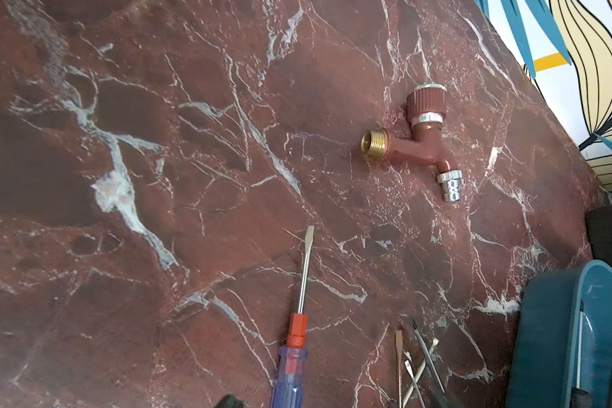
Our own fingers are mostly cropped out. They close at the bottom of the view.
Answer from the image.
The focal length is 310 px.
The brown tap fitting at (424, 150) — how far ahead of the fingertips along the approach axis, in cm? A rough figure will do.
about 23 centimetres
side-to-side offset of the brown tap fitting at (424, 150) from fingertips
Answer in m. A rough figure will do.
0.08 metres to the right
